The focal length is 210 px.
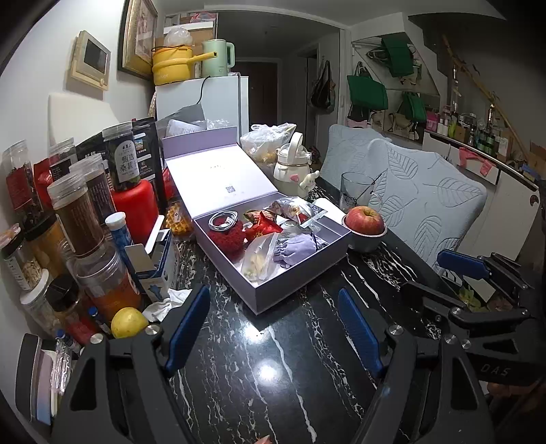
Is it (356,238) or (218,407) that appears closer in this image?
(218,407)

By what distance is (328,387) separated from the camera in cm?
19.2

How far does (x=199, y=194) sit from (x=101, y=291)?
0.291 meters

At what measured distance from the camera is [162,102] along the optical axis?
32.58 inches

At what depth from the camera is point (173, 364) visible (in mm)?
63

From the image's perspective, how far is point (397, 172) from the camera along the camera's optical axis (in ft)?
1.843

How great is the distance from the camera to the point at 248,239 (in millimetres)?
391

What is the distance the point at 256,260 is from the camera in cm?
34.3

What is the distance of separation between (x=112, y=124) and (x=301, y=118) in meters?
3.067

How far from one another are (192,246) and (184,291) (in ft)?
0.462

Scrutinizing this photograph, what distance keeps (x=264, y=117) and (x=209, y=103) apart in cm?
298.4

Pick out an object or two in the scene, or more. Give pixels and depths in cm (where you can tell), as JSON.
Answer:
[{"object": "small blue carton", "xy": [159, 270], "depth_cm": 26.1}, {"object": "open lavender gift box", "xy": [300, 273], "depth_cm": 31.0}, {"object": "lemon", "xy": [129, 321], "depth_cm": 20.6}, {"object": "lilac drawstring pouch", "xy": [295, 251], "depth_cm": 34.6}, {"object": "red crocheted pouch", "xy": [227, 234], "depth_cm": 37.5}, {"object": "clear zip bag", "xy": [258, 256]}]

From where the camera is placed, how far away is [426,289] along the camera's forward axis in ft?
0.350

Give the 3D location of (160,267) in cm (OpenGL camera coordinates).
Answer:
(-16.0, -5.2, -26.9)

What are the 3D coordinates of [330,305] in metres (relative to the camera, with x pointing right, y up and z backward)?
(0.090, -0.113, -0.300)

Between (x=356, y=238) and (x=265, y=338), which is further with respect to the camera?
(x=356, y=238)

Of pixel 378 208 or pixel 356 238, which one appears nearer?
pixel 356 238

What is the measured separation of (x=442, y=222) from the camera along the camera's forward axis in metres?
0.421
